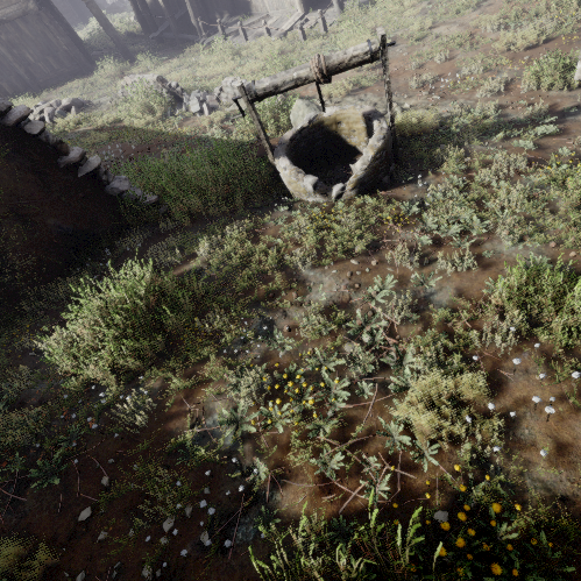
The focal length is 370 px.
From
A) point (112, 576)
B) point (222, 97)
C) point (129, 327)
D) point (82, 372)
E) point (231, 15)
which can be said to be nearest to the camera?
point (112, 576)

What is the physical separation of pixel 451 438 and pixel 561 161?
4757 millimetres

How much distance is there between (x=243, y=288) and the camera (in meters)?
5.07

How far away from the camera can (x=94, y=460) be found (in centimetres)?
367

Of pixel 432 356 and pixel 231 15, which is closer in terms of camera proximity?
pixel 432 356

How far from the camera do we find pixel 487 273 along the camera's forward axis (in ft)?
14.0

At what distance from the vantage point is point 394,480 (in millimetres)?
2940

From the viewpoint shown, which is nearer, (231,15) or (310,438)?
(310,438)

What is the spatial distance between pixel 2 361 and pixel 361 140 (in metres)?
6.54

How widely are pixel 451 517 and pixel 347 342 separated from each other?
1910mm

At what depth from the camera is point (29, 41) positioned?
18.3m

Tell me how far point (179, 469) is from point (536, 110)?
8.06 metres

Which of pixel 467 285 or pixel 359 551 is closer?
pixel 359 551

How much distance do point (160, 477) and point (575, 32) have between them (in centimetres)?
1194

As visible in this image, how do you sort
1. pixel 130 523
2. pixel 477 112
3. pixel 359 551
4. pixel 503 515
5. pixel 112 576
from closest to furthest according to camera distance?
1. pixel 503 515
2. pixel 359 551
3. pixel 112 576
4. pixel 130 523
5. pixel 477 112

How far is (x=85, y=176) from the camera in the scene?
634 centimetres

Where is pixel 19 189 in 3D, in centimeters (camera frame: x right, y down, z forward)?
(-389, -144, 575)

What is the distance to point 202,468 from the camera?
339 cm

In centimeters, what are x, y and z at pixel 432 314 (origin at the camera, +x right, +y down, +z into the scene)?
(159, 28, 404)

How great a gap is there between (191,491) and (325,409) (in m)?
1.37

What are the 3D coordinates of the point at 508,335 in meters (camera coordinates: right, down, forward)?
(2.16, 0.46, 3.53)

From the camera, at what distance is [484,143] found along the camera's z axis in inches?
253

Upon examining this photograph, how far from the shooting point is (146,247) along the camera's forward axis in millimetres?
6375
